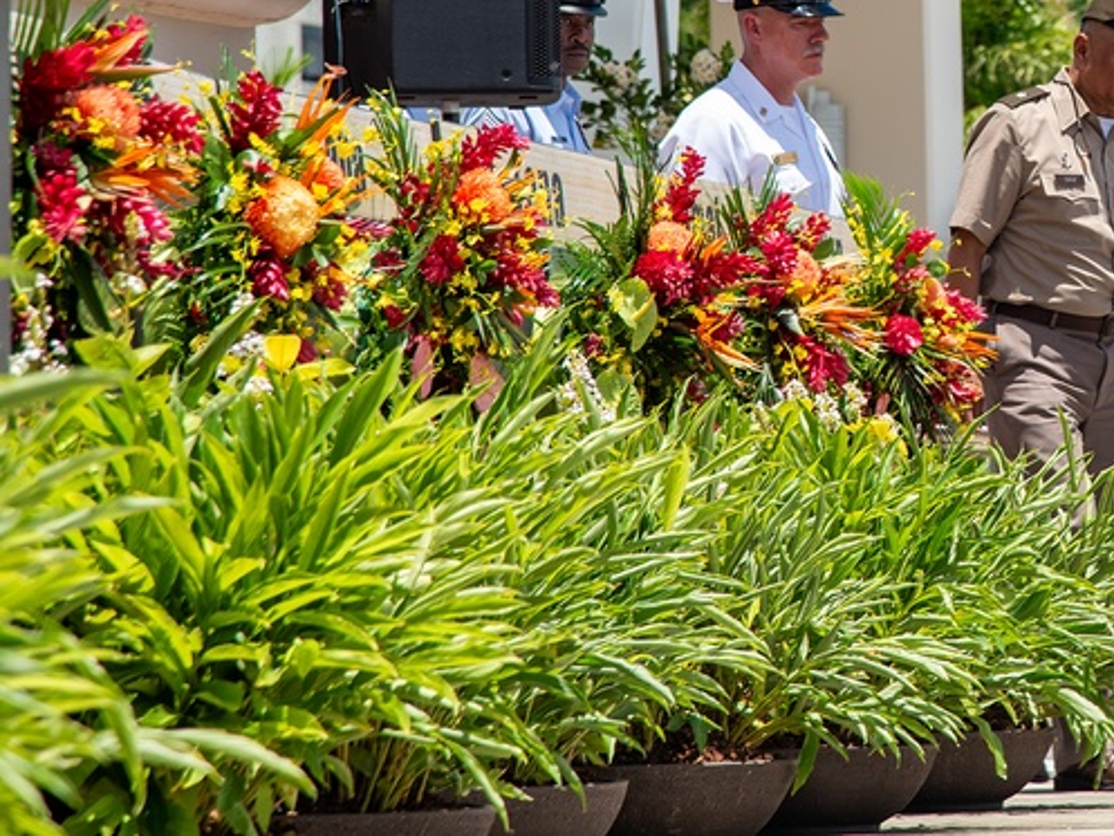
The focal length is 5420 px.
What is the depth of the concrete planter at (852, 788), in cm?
996.1
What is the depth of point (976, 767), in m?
11.047
